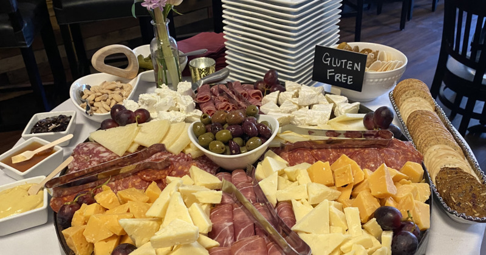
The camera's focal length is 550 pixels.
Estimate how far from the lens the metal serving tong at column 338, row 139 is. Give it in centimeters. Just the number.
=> 87.4
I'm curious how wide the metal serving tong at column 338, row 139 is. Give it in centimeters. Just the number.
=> 2.7
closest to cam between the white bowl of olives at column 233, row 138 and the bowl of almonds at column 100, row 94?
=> white bowl of olives
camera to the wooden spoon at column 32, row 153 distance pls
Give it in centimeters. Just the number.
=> 92.9
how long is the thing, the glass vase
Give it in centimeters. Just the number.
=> 12.9
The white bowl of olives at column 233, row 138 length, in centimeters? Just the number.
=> 13.5
